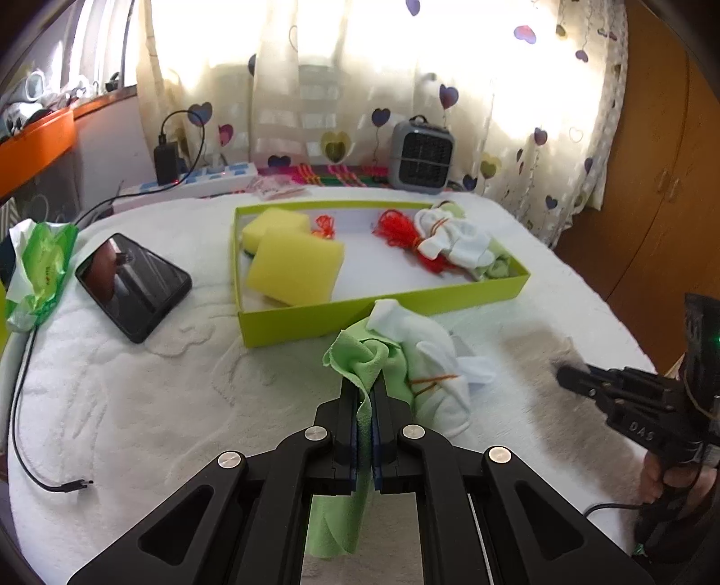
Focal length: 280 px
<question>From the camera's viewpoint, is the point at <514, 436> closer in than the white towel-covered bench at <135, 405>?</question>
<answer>No</answer>
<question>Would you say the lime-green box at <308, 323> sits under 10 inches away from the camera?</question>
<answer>Yes</answer>
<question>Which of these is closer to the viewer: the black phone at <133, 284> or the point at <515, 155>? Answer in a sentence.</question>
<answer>Between the black phone at <133, 284> and the point at <515, 155>, the lens is nearest to the black phone at <133, 284>.</answer>
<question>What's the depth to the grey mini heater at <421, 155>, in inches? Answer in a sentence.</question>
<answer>The estimated depth of the grey mini heater at <421, 155> from the camera is 16.7 inches.</answer>
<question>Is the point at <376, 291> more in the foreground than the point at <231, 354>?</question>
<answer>No</answer>
